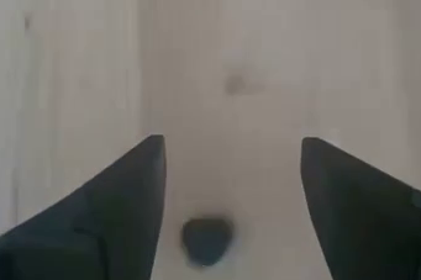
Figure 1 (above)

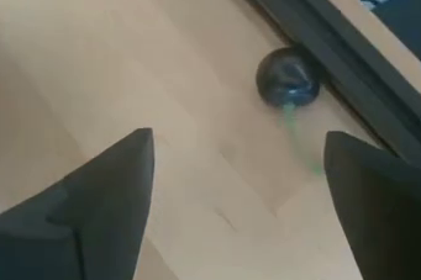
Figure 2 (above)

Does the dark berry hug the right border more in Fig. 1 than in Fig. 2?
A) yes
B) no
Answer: B) no
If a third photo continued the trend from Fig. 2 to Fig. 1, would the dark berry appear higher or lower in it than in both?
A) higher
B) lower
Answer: B) lower
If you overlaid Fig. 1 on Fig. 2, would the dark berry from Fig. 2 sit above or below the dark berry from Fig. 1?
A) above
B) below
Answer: A) above
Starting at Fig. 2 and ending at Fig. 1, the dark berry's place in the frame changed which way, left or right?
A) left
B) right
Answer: A) left
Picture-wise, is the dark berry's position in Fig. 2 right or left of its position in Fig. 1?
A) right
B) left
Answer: A) right
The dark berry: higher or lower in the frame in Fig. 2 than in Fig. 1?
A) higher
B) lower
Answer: A) higher
